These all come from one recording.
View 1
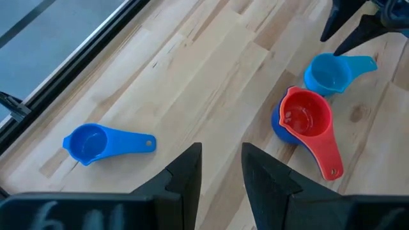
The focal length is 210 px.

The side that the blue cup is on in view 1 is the left.
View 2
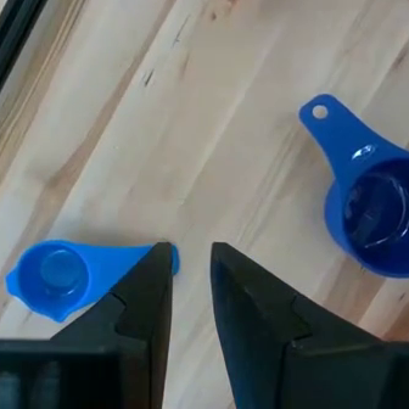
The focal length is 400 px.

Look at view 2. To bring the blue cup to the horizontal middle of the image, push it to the left.
